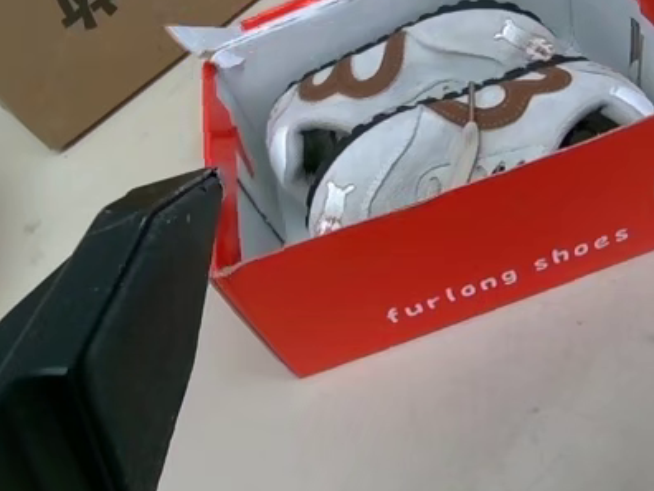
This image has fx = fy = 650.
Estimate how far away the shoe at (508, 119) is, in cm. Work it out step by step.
Actual size ≈ 13.5 cm
Endpoints: (313, 189), (625, 78)
Size in pixels = √((625 − 313)² + (189 − 78)²) = 331 px
Depth = focal length × actual size ÷ size in pixels = 650 × 13.5 ÷ 331 = 26.5 cm
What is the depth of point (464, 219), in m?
0.23
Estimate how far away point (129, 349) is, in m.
0.07
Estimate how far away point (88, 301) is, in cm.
6.4
